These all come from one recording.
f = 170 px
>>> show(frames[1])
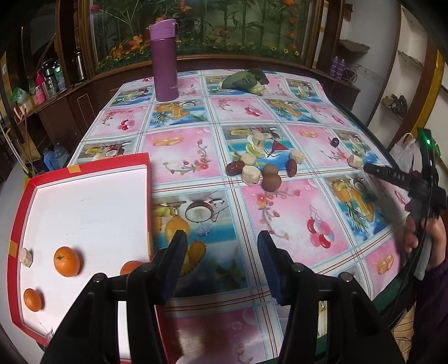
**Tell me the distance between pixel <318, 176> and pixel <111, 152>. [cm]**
36.8cm.

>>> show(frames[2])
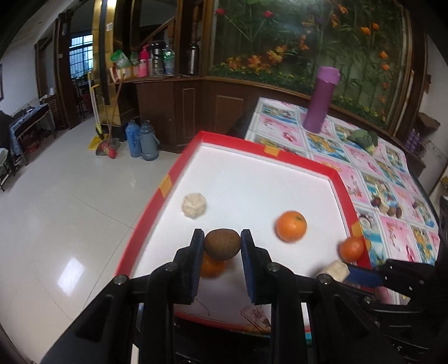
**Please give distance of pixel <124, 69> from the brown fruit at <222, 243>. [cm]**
186.7cm.

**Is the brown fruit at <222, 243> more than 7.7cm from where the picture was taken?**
Yes.

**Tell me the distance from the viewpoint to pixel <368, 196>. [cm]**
27.4cm.

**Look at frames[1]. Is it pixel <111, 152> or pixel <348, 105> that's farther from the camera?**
Pixel <348, 105>.

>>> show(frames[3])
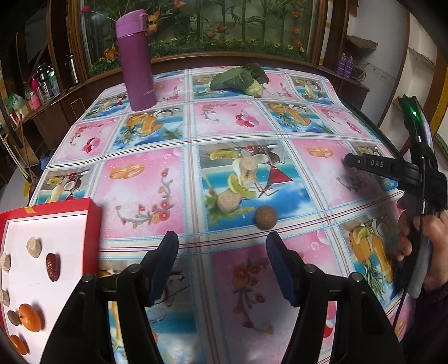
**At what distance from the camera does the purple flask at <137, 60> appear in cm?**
23.0cm.

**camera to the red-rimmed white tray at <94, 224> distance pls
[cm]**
14.2cm.

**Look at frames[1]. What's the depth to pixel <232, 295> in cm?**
14.8cm.

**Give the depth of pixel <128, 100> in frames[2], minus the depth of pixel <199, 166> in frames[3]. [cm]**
135.3cm.

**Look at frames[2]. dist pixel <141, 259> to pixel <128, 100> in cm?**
204.3cm.

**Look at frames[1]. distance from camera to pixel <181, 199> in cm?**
21.6cm.

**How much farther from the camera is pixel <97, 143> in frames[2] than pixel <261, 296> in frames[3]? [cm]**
153.8cm.

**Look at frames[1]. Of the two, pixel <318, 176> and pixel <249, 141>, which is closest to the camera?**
Pixel <318, 176>.

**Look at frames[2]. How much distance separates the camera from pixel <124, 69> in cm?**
117.2cm.

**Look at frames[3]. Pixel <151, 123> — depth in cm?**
27.9cm.

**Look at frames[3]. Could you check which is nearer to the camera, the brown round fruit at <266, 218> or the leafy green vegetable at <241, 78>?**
The brown round fruit.

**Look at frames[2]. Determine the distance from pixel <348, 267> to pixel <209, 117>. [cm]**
155.1cm.

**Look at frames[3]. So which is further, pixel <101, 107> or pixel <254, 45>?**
Pixel <254, 45>.

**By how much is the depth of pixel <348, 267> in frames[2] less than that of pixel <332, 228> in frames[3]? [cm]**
3.9cm.

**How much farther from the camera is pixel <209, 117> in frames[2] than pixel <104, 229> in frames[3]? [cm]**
131.6cm.

